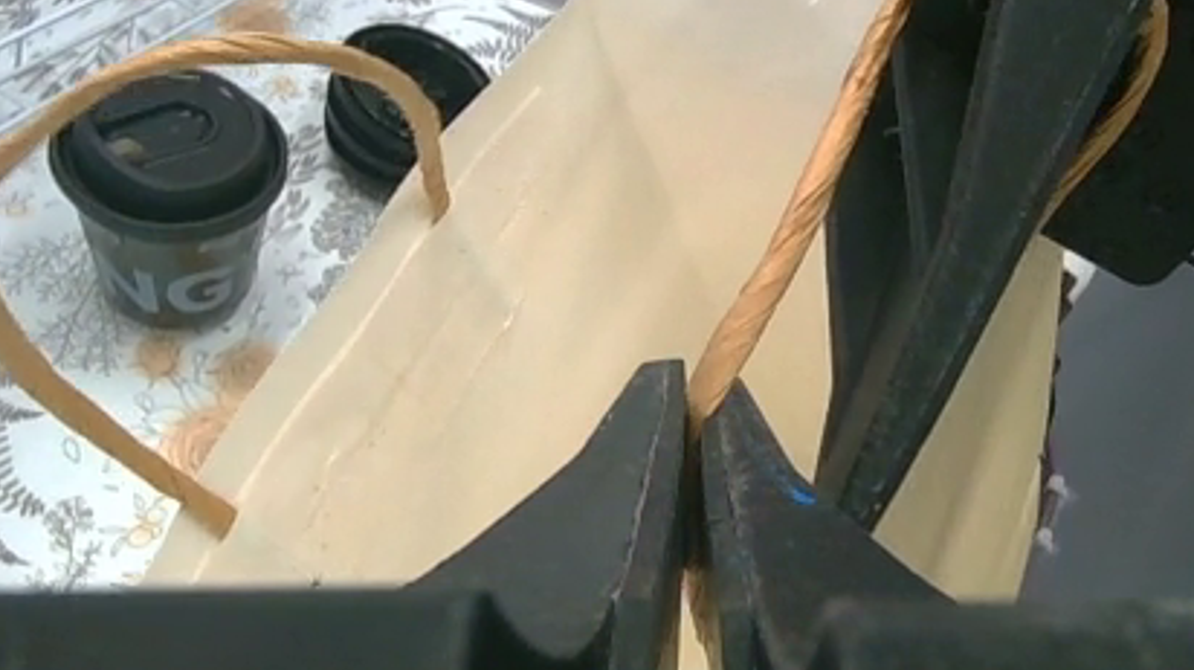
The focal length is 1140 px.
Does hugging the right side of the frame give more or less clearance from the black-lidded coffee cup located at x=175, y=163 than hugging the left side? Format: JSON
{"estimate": "more"}
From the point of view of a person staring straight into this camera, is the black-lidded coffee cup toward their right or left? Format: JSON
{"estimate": "right"}
